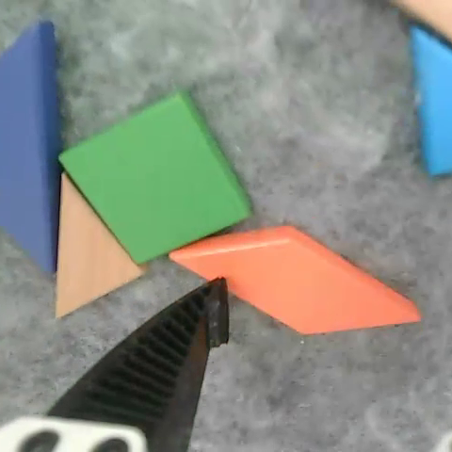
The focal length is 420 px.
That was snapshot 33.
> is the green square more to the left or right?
left
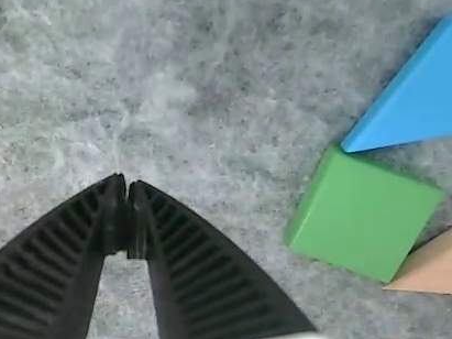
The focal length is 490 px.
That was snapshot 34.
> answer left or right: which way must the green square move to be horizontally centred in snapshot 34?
left
